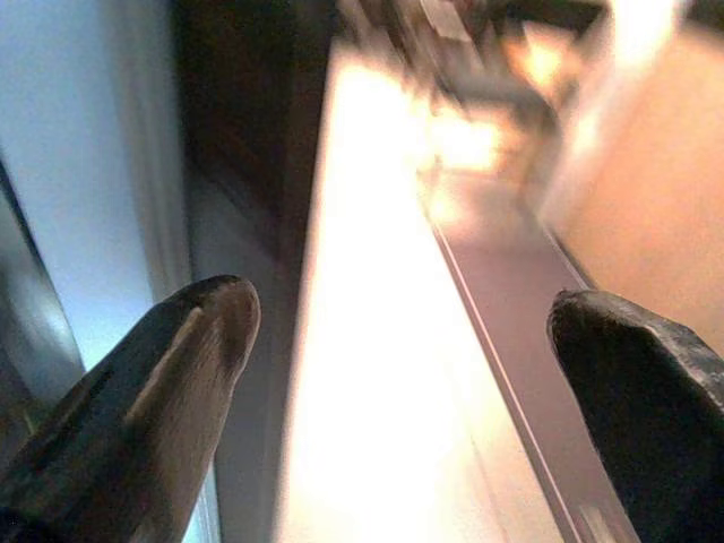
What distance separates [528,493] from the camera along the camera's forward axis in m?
0.866

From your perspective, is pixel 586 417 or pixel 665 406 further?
pixel 586 417

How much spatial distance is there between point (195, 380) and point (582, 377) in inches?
2.75

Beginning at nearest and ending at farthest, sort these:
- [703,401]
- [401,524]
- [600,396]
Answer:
[703,401] → [600,396] → [401,524]

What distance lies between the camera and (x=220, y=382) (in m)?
0.081

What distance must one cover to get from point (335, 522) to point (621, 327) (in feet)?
2.798

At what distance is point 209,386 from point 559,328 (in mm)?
69

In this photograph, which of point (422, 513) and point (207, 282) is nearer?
point (207, 282)

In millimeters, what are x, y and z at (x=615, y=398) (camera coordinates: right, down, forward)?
(42, 22, 76)

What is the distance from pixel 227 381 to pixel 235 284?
1.9 centimetres

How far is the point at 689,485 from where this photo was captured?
0.203 ft

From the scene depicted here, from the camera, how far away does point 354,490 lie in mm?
834

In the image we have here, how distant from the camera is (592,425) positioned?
0.276ft

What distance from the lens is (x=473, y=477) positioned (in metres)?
0.870

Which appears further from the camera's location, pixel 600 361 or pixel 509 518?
pixel 509 518

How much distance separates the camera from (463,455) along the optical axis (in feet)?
2.919

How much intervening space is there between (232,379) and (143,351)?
2.9 centimetres

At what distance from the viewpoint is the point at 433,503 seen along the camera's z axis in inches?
33.01

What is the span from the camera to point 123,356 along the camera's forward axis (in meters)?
0.065

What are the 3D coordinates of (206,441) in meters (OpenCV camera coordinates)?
(-0.026, 0.029, 0.077)

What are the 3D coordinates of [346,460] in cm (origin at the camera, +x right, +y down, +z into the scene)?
(-2.9, 36.4, 85.7)

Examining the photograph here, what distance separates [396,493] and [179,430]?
0.874m

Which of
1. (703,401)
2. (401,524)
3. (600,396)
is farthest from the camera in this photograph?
(401,524)
